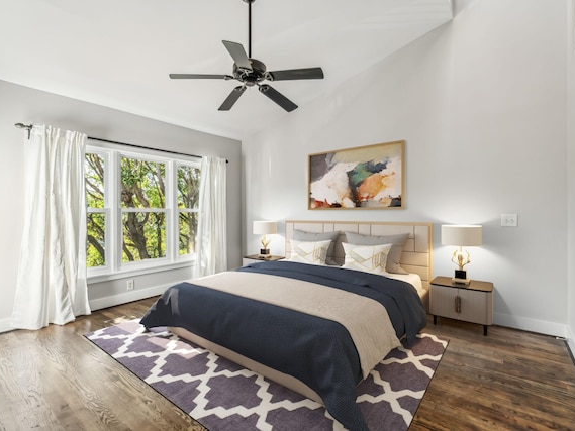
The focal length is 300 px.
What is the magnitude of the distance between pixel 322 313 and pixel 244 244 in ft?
11.8

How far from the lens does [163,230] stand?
4.45 metres

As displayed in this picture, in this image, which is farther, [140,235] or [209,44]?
[140,235]

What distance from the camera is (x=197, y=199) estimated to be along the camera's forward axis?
191 inches

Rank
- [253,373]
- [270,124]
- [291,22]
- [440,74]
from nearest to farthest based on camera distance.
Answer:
[253,373]
[291,22]
[440,74]
[270,124]

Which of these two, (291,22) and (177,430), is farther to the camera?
(291,22)

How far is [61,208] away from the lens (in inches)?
126

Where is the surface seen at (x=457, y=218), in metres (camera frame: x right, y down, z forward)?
(1.89, 0.03, 3.38)

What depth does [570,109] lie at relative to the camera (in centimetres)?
271

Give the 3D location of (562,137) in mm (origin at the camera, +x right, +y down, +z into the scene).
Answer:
(2566, -728, 2855)

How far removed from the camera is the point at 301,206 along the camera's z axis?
466 cm

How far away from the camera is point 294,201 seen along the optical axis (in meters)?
4.73

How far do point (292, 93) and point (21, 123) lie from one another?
3.18 metres

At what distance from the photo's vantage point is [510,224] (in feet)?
10.1

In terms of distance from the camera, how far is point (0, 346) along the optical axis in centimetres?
262

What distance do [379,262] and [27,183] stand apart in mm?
3842

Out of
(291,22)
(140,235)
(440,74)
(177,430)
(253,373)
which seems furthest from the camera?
(140,235)

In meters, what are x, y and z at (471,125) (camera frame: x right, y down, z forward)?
(1.99, -0.98, 3.28)

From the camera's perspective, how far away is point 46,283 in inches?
121

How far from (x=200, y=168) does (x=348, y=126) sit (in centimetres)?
238

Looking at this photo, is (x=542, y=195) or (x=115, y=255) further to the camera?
(x=115, y=255)

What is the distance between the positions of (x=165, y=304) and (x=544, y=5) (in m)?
4.58

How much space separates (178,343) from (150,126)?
117 inches
